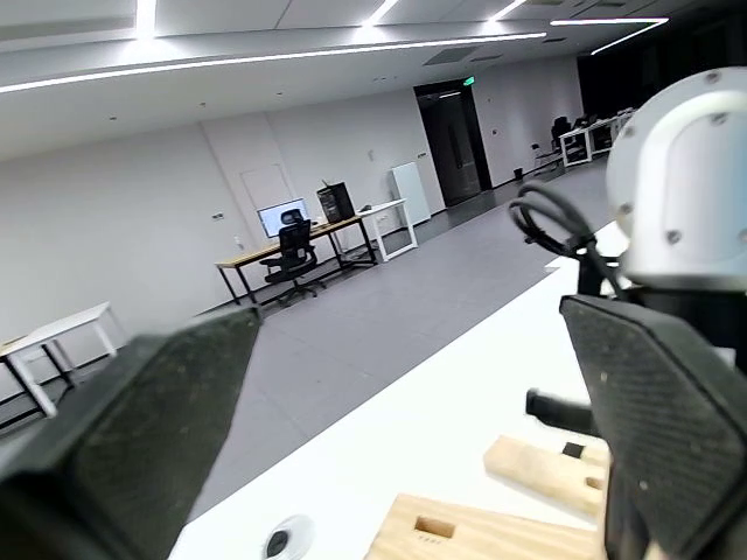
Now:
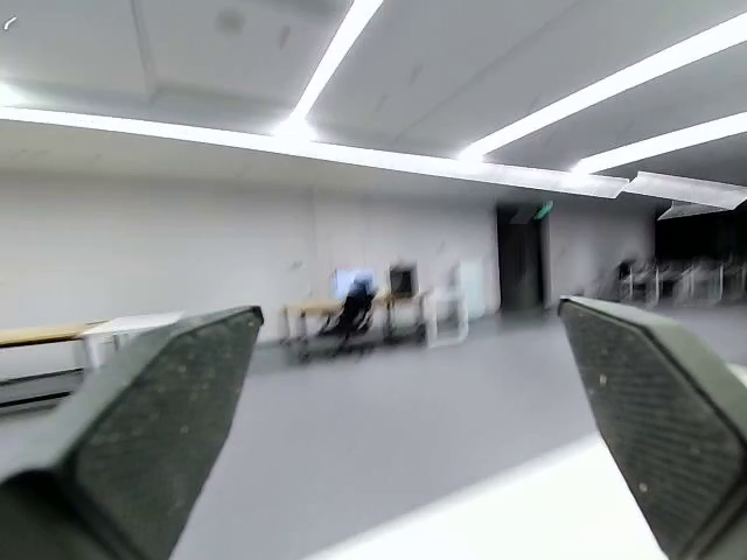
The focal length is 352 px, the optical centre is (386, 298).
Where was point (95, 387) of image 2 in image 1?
on the gripper
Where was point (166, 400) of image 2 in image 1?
on the gripper
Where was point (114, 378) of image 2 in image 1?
on the gripper
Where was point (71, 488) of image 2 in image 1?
on the gripper
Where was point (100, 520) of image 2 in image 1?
on the gripper
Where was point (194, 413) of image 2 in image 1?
on the gripper
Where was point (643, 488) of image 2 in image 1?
on the gripper
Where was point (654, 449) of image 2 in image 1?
on the gripper
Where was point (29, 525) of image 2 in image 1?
on the gripper
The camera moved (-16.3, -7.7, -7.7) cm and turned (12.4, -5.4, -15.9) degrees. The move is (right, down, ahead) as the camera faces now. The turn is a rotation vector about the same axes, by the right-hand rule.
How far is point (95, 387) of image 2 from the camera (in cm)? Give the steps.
Same point in image 1: it moves with the camera, so can't triangulate
Depth by eye ≈ 5.5 cm
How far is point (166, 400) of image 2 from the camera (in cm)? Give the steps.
Same point in image 1: it moves with the camera, so can't triangulate
Depth by eye ≈ 6.0 cm
